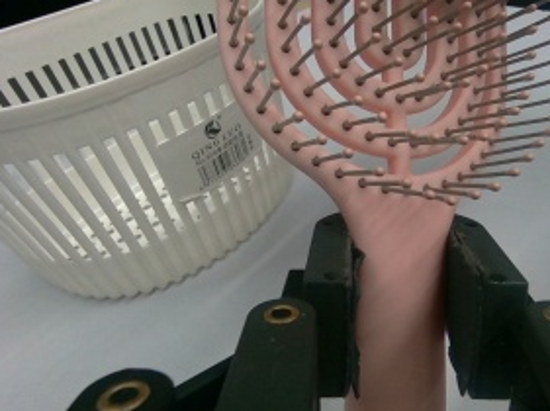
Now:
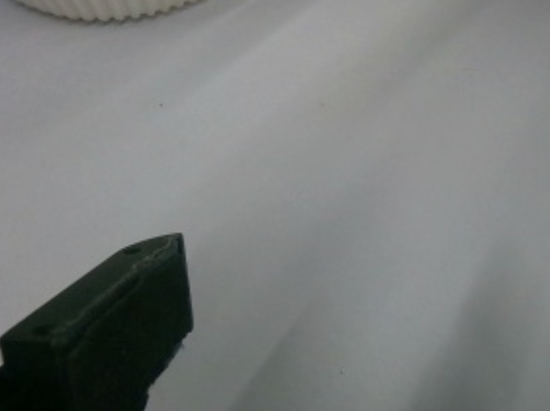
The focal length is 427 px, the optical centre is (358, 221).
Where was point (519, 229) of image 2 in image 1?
out of view
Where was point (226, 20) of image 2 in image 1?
[244, 282]
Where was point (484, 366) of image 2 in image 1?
out of view
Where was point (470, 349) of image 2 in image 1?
out of view
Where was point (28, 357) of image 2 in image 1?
on the gripper
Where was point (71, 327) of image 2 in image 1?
on the gripper
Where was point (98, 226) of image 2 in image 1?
out of view
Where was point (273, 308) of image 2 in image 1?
out of view
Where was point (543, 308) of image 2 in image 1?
out of view
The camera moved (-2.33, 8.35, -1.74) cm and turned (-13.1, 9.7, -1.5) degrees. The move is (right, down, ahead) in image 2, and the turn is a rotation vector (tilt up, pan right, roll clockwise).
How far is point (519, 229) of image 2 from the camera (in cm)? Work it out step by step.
Match in image 1: out of view, so can't triangulate
Depth ≈ 15.8 cm
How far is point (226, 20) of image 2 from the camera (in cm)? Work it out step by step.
Match in image 1: (244, 282)
Lens distortion: small
Without the rotation = (244, 282) rotated by (13.1, -9.7, 1.5) degrees = (162, 180)
Shift in y = 180 − 20 = 160 px
Pixels from centre = 180 − 221 = -41 px
Depth = (focal length × move down − pixels from centre × move ahead) / shift = (427 × 8.35 − (-41) × (-1.74)) / 160 = (3565.45 − 71.34) / 160 = 3494.11 / 160 = 21.8 cm
